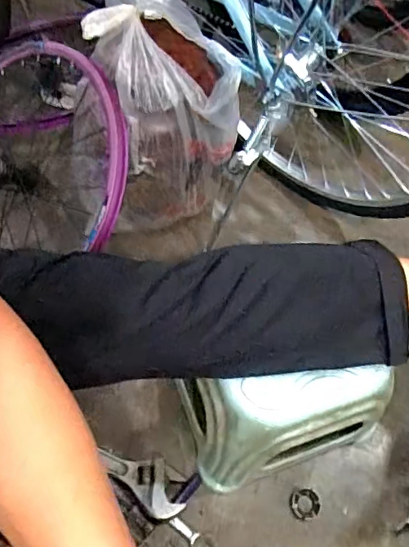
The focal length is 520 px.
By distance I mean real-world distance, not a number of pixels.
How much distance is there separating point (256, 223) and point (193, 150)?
278mm

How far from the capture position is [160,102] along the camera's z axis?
26.89 inches

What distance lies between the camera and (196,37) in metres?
0.693

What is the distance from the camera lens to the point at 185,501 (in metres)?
0.741

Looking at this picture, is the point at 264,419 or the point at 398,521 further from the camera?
the point at 398,521

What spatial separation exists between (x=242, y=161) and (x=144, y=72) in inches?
8.47

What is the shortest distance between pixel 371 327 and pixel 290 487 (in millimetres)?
304

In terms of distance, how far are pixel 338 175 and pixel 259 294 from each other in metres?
0.549

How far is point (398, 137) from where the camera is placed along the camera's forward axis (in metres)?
0.718

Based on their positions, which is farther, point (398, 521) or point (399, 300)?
point (398, 521)

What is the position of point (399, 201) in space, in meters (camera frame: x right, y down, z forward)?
(0.304, -0.113, 0.815)

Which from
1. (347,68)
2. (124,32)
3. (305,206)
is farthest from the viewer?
(305,206)

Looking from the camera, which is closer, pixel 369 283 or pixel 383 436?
pixel 369 283

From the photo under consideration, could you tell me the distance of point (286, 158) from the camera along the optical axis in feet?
3.318

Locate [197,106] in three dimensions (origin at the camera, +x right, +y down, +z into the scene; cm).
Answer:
(-0.9, -22.1, 67.7)

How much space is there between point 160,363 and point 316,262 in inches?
8.10

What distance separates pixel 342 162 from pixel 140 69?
50.2cm

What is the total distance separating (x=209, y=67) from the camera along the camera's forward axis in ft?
2.443

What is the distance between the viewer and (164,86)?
663 millimetres

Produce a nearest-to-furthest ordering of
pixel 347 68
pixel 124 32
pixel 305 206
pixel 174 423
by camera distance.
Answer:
1. pixel 124 32
2. pixel 347 68
3. pixel 174 423
4. pixel 305 206

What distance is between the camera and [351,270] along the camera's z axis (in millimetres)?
582

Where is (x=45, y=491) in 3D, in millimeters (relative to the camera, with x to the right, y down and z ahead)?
(-101, 138, 341)

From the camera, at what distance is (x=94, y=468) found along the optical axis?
0.366 metres
